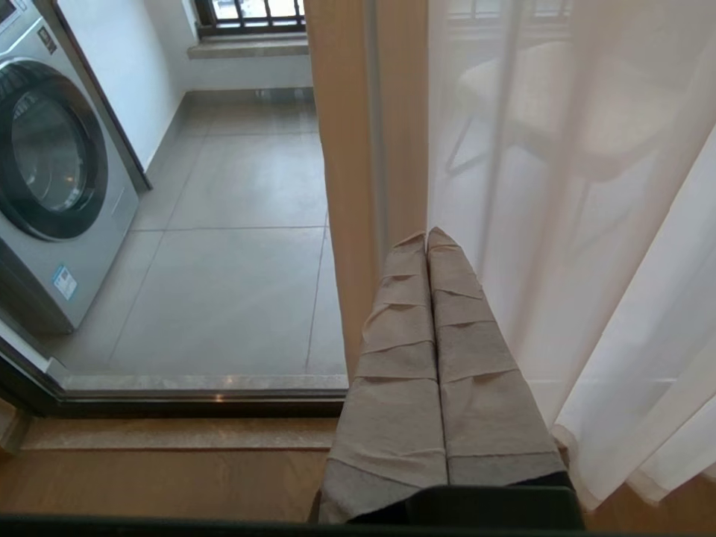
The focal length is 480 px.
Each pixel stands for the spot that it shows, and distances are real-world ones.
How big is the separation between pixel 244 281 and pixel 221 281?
0.074 metres

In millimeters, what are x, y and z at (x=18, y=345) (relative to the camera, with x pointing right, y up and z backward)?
(-839, -193, -1251)

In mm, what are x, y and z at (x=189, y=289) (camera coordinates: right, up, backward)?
(-533, -71, -1591)

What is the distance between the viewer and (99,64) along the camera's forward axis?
1612mm

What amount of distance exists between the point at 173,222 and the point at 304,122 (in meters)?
0.707

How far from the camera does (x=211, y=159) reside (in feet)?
6.566

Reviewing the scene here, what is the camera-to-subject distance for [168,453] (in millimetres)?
1247

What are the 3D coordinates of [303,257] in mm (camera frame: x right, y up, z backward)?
(-174, 33, -1628)

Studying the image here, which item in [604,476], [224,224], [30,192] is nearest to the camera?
[604,476]

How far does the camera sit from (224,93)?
2220mm

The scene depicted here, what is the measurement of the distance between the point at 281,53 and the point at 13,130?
1.124m

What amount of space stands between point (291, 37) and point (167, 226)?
3.081ft

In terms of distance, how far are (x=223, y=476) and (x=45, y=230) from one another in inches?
31.18

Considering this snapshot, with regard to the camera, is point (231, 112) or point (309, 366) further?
point (231, 112)

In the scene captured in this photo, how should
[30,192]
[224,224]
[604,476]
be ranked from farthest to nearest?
[224,224]
[30,192]
[604,476]

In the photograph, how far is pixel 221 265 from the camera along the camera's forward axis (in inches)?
64.70

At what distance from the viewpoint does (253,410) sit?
4.173 feet

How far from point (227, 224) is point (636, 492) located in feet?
4.818

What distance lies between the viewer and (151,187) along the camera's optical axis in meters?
1.913

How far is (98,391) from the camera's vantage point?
134.9 centimetres

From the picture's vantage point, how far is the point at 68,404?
1.288 metres

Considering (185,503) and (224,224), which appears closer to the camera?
(185,503)

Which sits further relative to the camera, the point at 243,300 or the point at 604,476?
the point at 243,300
